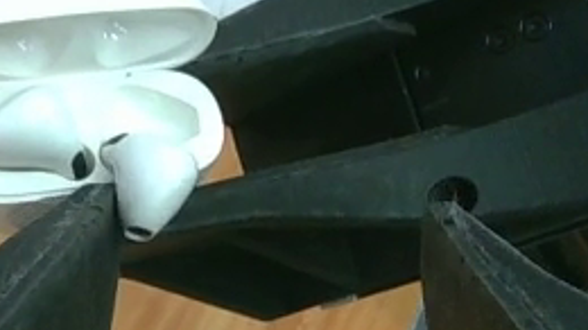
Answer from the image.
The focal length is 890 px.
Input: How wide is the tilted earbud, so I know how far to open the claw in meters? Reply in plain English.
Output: The real-world width of the tilted earbud is close to 0.014 m.
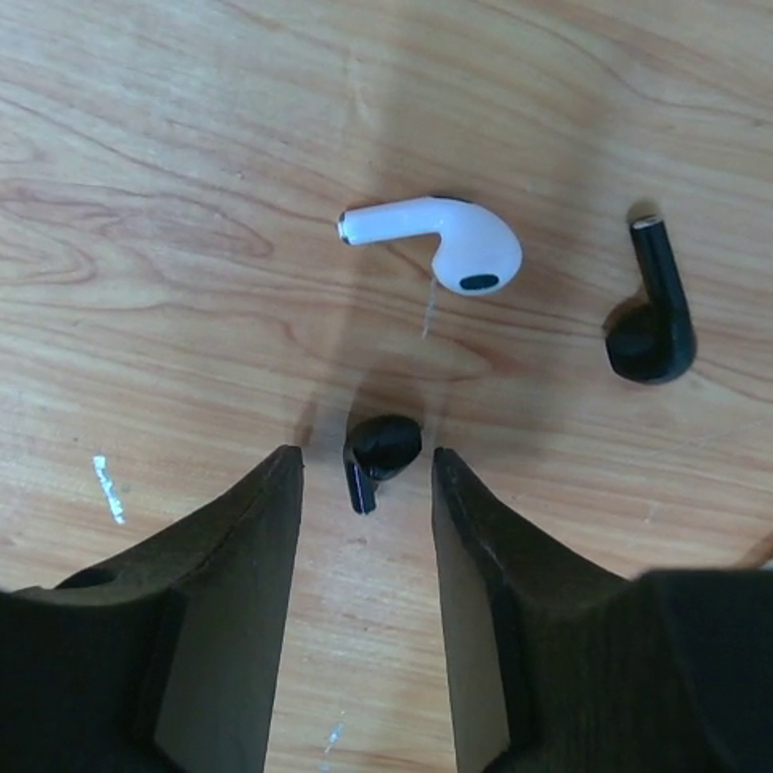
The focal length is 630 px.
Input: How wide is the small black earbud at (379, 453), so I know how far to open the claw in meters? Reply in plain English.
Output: The real-world width of the small black earbud at (379, 453) is close to 0.014 m.
